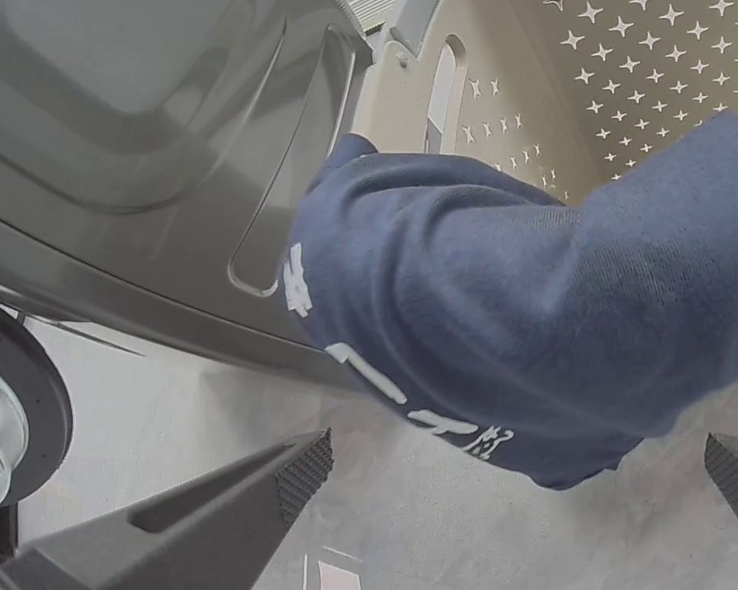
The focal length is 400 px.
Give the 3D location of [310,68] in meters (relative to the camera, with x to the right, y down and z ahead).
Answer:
(-0.069, -0.215, 0.367)

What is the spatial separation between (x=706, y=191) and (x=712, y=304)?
27 mm

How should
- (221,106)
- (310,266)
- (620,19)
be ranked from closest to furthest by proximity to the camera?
1. (310,266)
2. (620,19)
3. (221,106)

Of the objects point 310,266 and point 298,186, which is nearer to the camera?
point 310,266

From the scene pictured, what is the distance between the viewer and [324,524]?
21.89 inches

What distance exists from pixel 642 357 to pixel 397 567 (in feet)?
1.664

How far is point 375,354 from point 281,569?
2.088 feet

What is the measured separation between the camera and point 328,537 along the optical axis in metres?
0.546

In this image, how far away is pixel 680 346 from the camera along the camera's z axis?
70 mm

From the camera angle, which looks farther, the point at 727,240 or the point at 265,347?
the point at 265,347

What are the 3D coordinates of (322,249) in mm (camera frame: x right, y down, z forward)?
(-14, -13, 119)

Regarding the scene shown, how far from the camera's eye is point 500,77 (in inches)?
9.83

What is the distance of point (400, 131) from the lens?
0.174 metres

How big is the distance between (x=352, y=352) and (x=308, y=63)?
0.341 metres

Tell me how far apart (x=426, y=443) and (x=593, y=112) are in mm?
419

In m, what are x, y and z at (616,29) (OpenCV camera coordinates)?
(0.174, -0.201, 0.221)

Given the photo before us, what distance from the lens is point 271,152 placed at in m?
0.338

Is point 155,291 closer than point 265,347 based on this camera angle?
Yes

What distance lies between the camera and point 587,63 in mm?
258

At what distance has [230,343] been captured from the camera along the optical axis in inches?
12.28

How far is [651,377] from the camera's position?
78 mm

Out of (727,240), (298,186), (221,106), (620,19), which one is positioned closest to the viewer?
(727,240)

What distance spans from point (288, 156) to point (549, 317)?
32.1 cm
